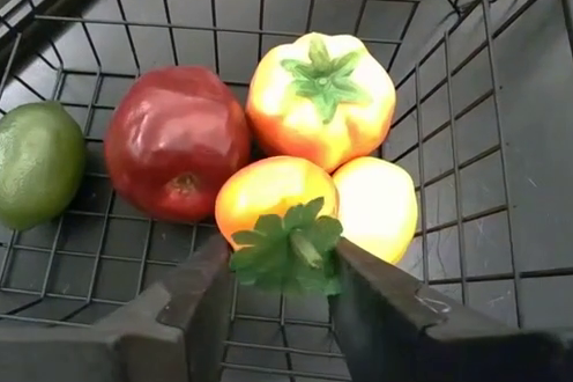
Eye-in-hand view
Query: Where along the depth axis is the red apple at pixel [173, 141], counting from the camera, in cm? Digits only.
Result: 17
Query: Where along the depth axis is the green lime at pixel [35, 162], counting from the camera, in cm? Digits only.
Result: 20
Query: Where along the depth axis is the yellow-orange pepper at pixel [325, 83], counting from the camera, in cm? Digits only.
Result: 19
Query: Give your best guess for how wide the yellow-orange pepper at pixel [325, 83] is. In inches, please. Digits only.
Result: 3
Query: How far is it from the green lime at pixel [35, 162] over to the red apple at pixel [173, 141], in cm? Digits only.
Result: 8
